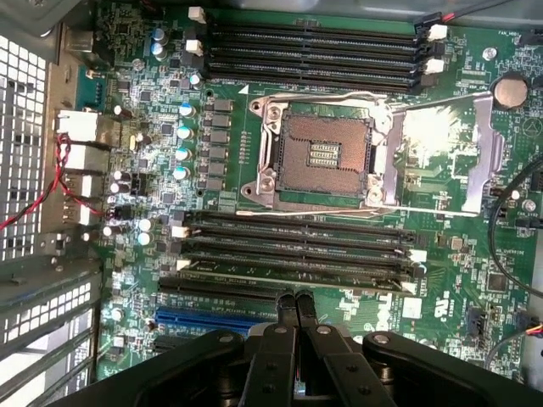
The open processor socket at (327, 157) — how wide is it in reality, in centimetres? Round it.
8 centimetres

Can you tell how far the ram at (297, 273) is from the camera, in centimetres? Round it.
22 centimetres

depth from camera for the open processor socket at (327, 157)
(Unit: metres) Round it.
0.22 metres

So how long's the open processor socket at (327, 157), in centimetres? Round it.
13 centimetres

